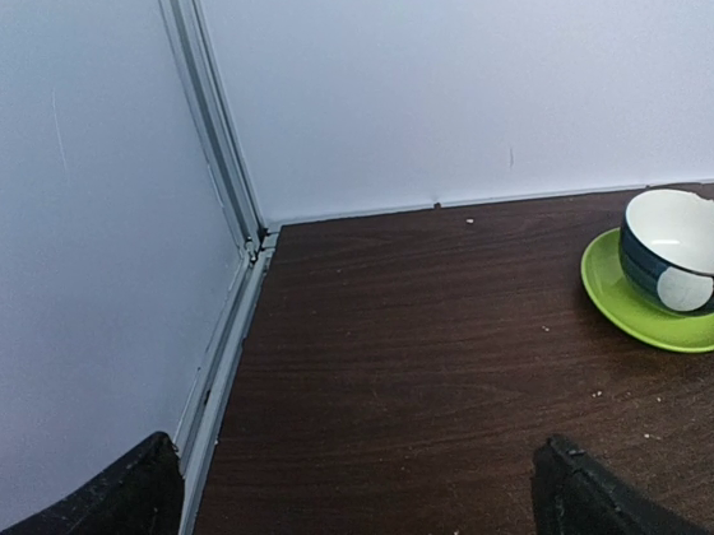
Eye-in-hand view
**Question:** Distance between end-effector fingertips and the green saucer near (682,334)?
[A] 19.9 cm
[B] 28.2 cm
**Answer:** [B] 28.2 cm

